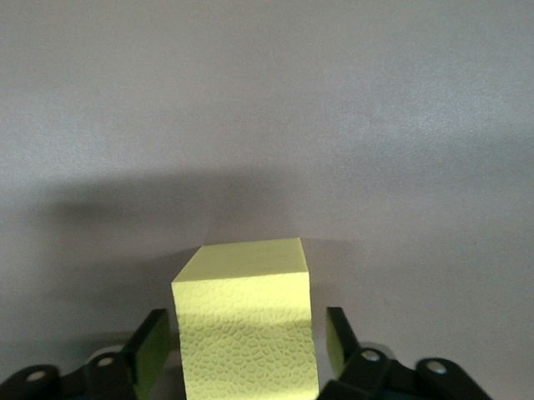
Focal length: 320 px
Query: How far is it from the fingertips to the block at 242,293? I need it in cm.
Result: The block at 242,293 is 3.7 cm away.
